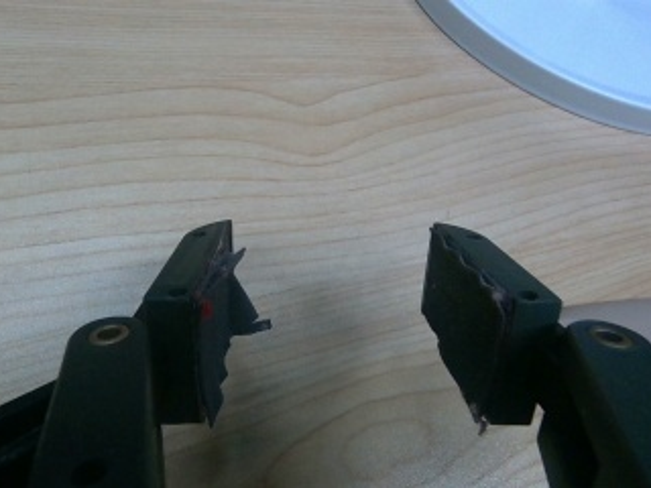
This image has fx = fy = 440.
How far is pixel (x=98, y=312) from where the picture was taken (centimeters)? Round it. 11
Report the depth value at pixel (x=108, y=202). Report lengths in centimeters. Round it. 13
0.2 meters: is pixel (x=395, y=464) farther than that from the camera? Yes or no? no
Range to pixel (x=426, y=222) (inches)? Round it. 6
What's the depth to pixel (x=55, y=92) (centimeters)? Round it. 14
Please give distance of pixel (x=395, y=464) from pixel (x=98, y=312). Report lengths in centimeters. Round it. 9
